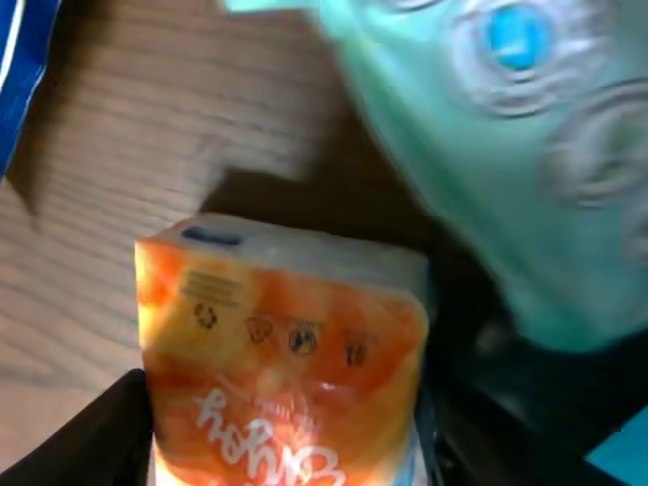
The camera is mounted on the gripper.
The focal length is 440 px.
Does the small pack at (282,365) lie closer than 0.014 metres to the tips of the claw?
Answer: no
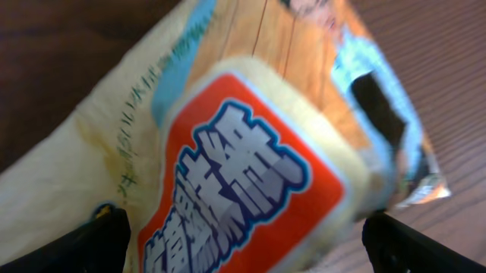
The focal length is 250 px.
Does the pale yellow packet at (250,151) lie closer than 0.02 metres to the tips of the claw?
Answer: no
